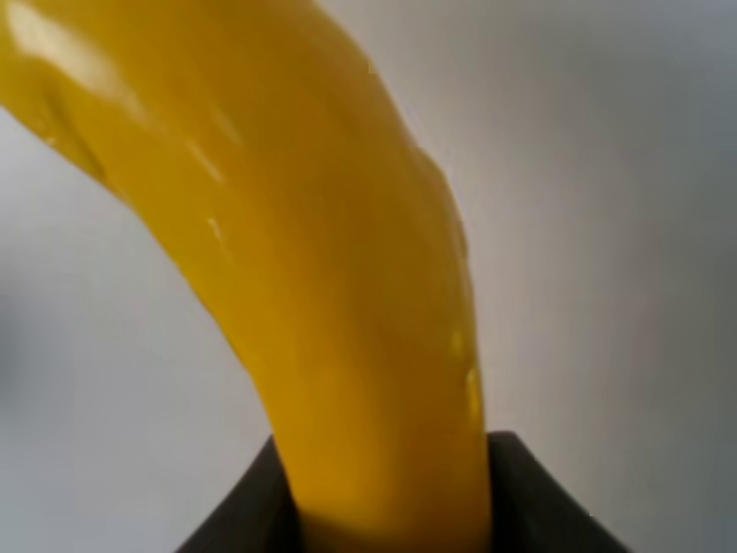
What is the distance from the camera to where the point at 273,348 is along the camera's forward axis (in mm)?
72

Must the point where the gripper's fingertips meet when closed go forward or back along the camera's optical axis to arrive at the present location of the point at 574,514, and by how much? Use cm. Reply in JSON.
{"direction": "back", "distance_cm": 4.0}

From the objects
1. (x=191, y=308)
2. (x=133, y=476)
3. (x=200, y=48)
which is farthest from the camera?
(x=191, y=308)

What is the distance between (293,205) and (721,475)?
12.2cm

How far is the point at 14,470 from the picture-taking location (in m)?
0.199

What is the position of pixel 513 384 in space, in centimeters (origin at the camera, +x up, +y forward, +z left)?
(-2.3, 15.0, -3.0)

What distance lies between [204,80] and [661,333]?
0.107m

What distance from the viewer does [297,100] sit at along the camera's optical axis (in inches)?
2.61

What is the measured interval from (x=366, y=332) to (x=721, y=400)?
99mm

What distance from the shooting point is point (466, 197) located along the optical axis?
137mm

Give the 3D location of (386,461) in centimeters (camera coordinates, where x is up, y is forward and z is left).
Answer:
(-2.0, 7.8, -0.2)

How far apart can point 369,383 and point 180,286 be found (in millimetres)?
98

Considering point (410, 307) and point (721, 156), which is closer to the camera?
point (410, 307)

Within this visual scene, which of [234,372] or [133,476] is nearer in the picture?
[133,476]

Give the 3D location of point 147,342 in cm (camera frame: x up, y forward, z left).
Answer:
(-1.5, 17.0, 5.4)

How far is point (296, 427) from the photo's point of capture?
3.02 inches

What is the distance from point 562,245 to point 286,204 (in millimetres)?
83

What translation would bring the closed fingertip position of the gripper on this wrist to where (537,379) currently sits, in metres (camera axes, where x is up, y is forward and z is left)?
(0.009, 0.028, -0.033)

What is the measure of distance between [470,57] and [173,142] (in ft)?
0.252

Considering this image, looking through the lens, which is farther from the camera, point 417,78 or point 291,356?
point 417,78

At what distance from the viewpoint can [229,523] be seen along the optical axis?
0.254 feet

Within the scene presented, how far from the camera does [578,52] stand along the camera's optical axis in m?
0.121

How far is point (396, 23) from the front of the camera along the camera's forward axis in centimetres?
12.7

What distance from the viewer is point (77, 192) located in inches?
6.24

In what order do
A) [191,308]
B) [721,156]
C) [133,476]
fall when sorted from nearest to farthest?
[133,476] → [721,156] → [191,308]

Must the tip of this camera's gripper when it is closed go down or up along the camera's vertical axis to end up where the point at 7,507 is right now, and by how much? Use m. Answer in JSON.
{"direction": "down", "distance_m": 0.037}

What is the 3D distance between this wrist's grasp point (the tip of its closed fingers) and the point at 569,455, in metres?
0.053
